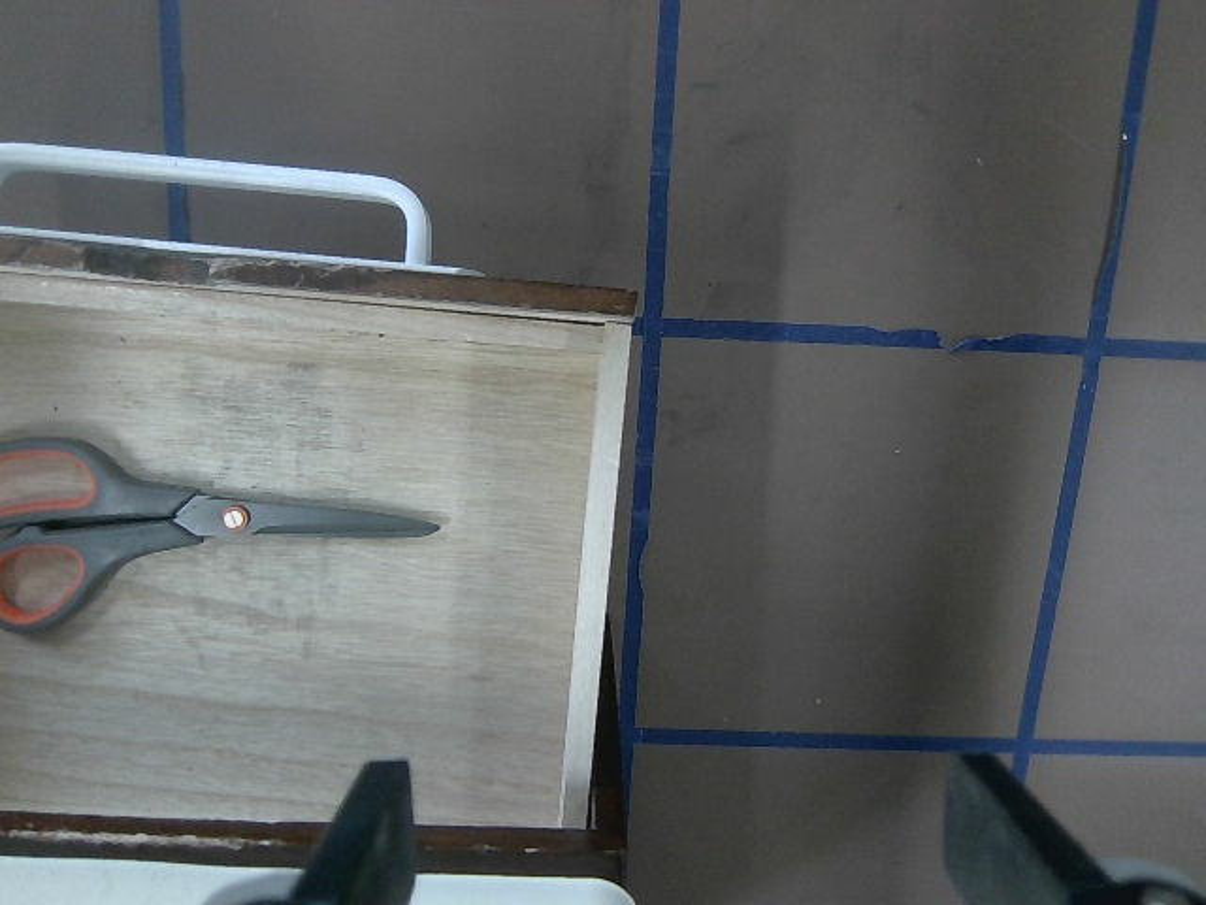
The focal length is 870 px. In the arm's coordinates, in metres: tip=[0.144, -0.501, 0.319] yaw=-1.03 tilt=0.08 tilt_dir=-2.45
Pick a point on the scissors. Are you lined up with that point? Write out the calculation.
Scissors: at (85, 517)
Spot straight below the gripper: (622, 460)
Offset right in the image ≈ -0.215 m
Offset up in the image ≈ 0.005 m (measured parallel to the ground, though from here the point appears below the landing spot)
Image right, in the arm's axes = (cos(yaw), sin(yaw)) = (cos(-1.03), sin(-1.03)) = (0.515, -0.857)
Image up, in the arm's axes = (-sin(yaw), cos(yaw)) = (0.857, 0.515)
Move = offset right × image right + offset up × image up = -0.215 × (0.515, -0.857) + 0.005 × (0.857, 0.515) = (-0.106, 0.187) m
Goal = tip + move = (0.144, -0.501) + (-0.106, 0.187) = (0.038, -0.314) m
Length of the move = √((-0.106)² + 0.187²) = 0.215 m
Lined up (within 0.02 m)? 0.215 ≥ 0.02, so no
